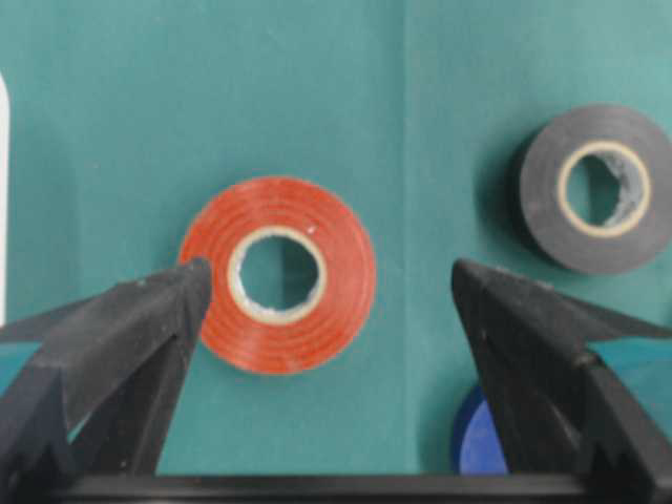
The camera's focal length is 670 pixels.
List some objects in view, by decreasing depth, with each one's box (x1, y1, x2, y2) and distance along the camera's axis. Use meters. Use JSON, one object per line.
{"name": "black tape roll", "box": [520, 105, 672, 274], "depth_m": 0.261}
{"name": "blue tape roll", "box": [452, 385, 508, 475], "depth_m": 0.256}
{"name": "red tape roll", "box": [180, 176, 376, 374], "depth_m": 0.252}

